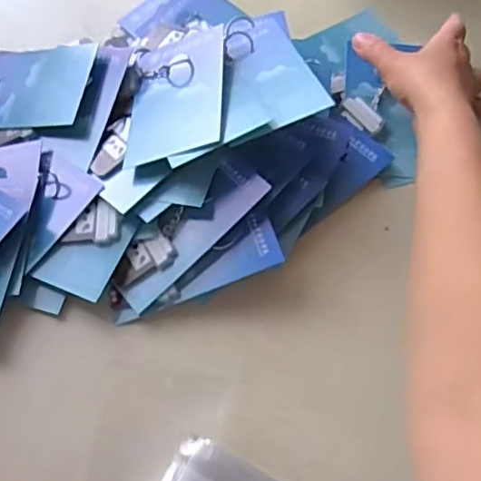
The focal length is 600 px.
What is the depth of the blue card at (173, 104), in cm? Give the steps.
Opposite edges: (222, 25), (123, 167)
Real size: about 13.8 cm
Size in pixels = sqrt((222 - 123)^2 + (167 - 25)^2) = 173 px
Distance = focal length * real size / size in pixels = 600 * 13.8 / 173 = 47.9 cm
